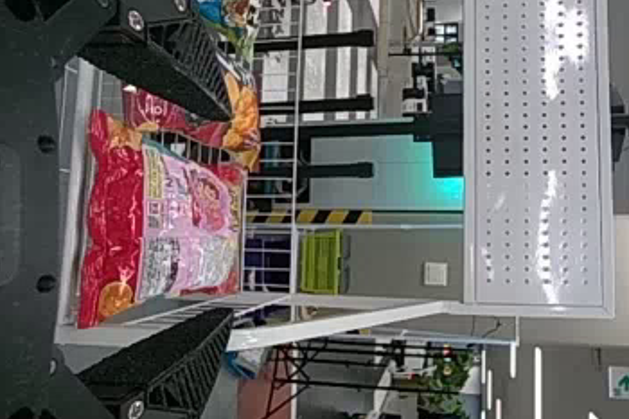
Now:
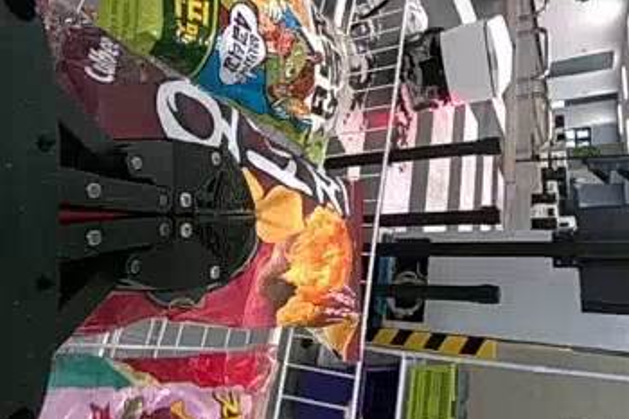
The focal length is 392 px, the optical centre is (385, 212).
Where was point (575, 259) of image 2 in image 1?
[429, 135]
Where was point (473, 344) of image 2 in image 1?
[353, 216]
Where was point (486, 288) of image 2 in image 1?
[362, 165]
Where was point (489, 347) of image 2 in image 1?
[366, 217]
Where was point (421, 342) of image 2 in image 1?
[309, 218]
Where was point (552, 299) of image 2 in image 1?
[415, 174]
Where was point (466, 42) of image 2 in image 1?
out of view
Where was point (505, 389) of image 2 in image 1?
[379, 247]
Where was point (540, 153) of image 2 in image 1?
[411, 47]
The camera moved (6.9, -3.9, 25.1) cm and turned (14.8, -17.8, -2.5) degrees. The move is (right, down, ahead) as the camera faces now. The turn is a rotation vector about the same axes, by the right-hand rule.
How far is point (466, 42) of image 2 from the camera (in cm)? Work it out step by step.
Match in image 1: out of view, so can't triangulate
Depth ~ 250.1 cm
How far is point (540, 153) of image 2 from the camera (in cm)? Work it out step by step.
Match in image 1: (411, 47)
Lens distortion: small
Corrected for the turn = (411, 47) rotated by (-14.8, 17.8, 2.5) degrees = (539, 154)
Disparity in x = 539 - 540 = -1 px, too small to triangulate
Depth ~ 811.5 cm
